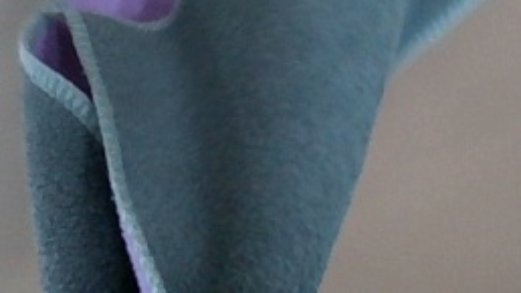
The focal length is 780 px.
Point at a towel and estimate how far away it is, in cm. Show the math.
Pixel: (202, 108)
Edges: (22, 39), (344, 215)
Span in pixels = √((344 − 22)² + (215 − 39)²) = 367 px
Actual span ≈ 9.4 cm
Depth = focal length × actual span / span in pixels = 780 × 9.4 / 367 = 20.0 cm
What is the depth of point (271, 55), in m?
0.20
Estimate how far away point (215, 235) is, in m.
0.17
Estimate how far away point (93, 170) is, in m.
0.18
